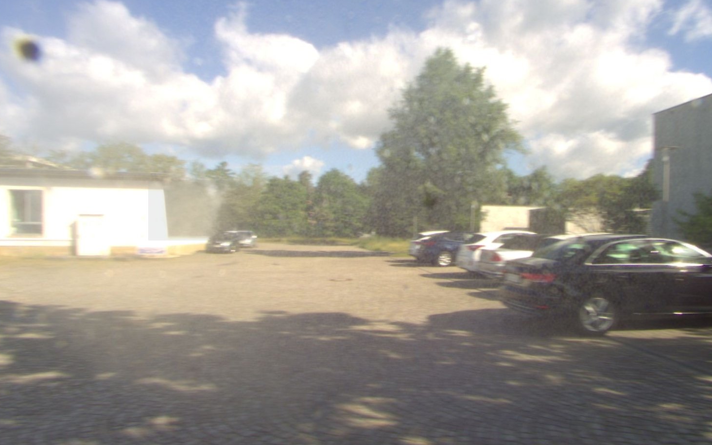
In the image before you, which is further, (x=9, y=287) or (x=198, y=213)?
(x=198, y=213)

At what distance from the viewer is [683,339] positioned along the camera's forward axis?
6.36m

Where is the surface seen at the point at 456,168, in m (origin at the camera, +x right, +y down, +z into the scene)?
(6.51, -3.32, 30.54)

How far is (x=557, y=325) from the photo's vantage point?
7.68 m

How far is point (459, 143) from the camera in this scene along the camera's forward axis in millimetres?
25567

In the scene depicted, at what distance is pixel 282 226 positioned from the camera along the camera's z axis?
74093 mm

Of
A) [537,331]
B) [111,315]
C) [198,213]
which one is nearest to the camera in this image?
[537,331]

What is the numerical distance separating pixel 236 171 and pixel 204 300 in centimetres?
6624

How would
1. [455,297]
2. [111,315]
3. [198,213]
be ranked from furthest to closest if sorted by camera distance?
1. [198,213]
2. [455,297]
3. [111,315]

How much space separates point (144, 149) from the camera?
75003mm

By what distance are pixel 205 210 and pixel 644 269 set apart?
34.1 m

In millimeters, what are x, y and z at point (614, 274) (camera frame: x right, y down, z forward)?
(3701, 714, 6572)

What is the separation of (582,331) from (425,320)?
2640mm

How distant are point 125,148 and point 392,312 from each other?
75.1 meters

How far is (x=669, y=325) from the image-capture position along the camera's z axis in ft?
24.0

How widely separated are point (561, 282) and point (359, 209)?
69.1 meters

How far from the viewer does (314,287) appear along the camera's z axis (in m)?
13.4

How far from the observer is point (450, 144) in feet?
86.2

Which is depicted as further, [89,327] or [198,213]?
[198,213]

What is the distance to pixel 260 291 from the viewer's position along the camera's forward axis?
12.9 meters

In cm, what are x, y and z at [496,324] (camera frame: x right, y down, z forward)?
(237, 165, 781)

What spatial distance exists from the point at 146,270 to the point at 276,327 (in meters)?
12.5

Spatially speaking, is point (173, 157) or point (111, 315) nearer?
point (111, 315)
